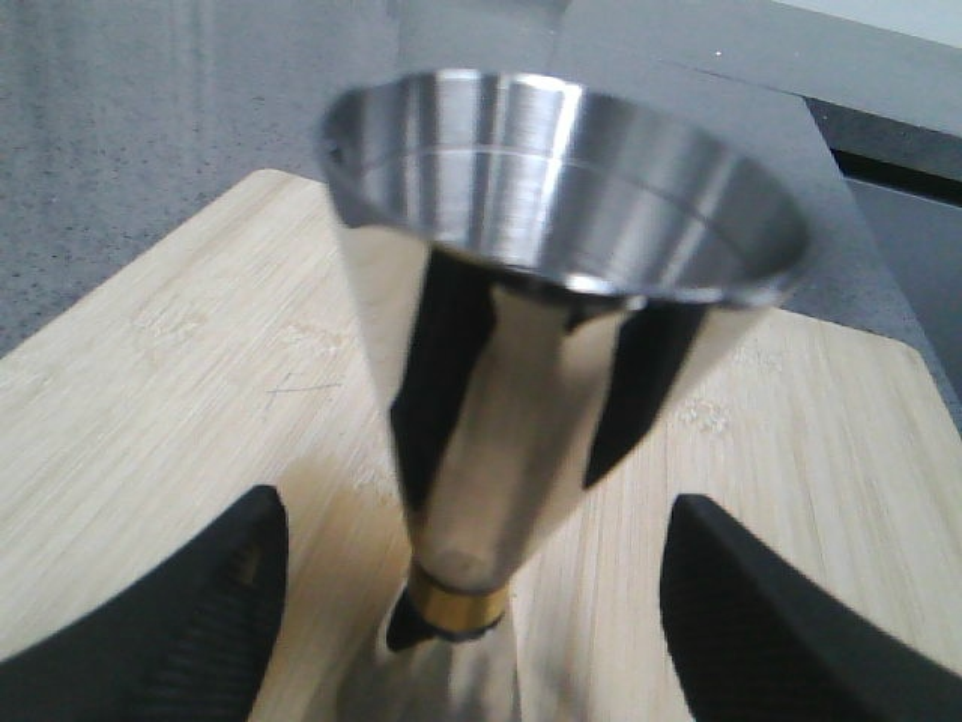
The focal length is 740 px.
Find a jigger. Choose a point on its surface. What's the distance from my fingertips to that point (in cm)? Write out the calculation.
Where the fingertips would meet: pixel (479, 541), depth ~ 11.6 cm
Jigger: pixel (559, 248), depth ~ 8.9 cm
Forward = object depth - fingertip depth = 8.9 - 11.6 = -2.7 cm
Right of the fingertips ~ 1.0 cm
Down from the fingertips ~ -4.3 cm
Straight-line distance = sqrt(forward**2 + right**2 + down**2) = sqrt((-2.7)**2 + 1.0**2 + (-4.3)**2) = 5.2 cm
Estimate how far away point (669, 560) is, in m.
0.114
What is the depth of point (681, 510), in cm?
10.9
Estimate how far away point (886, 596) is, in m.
0.184
